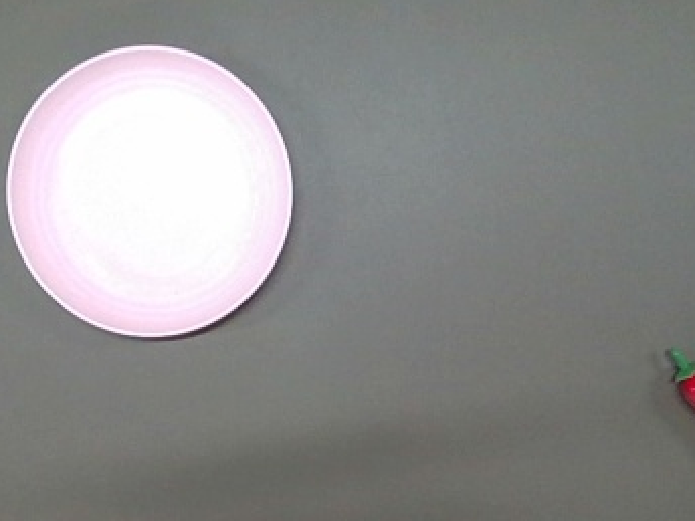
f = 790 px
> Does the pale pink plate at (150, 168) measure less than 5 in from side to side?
no
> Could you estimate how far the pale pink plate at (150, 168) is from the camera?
I'd estimate 55 cm.
